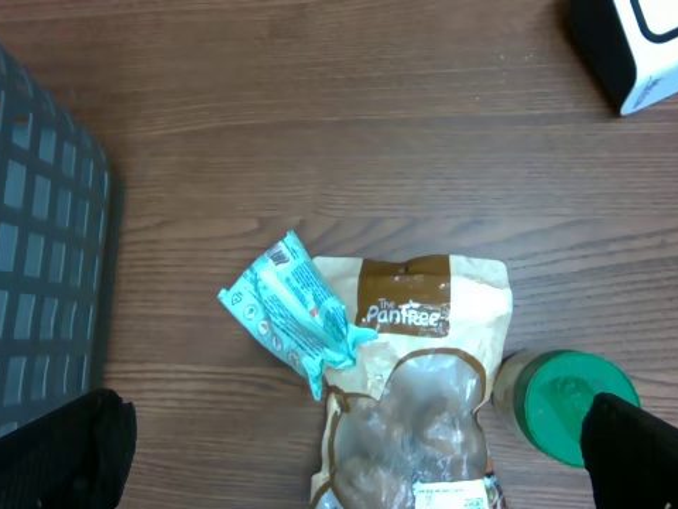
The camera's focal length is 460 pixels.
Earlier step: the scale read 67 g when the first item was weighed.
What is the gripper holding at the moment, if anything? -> Nothing, it appears empty
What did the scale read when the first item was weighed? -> The scale read 67 g.
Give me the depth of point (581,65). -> About 388 millimeters
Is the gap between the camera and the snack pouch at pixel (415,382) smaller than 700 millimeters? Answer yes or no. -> Yes
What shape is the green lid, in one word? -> Round
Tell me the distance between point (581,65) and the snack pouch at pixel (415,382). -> About 302 millimeters
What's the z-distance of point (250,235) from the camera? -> About 389 millimeters
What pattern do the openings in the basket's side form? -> A grid of rectangular holes
